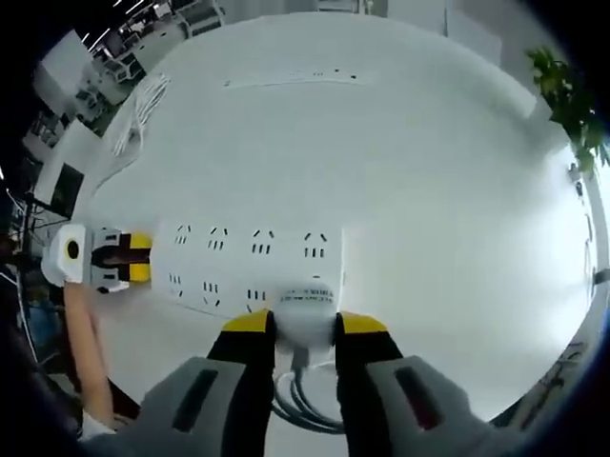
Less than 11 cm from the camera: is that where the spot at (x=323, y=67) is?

Nope

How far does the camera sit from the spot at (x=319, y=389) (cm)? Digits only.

15.2

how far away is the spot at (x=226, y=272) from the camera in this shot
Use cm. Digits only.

16.4

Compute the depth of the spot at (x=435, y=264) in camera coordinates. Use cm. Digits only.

17.8

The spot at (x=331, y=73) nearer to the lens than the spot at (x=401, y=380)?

Nope

